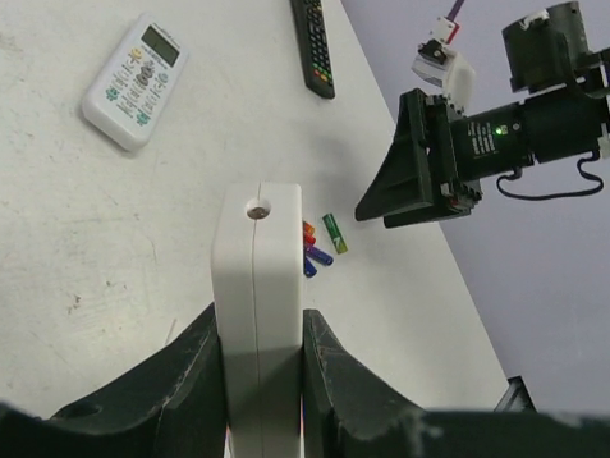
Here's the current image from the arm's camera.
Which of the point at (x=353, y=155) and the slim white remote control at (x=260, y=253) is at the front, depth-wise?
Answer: the slim white remote control at (x=260, y=253)
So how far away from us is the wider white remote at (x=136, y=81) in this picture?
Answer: 36.0 cm
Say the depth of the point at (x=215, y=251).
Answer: 10.3 cm
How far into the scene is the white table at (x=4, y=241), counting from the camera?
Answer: 26.0 cm
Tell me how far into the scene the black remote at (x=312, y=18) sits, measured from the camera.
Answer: 67.6 cm
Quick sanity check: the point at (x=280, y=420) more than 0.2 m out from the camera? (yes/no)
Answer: no
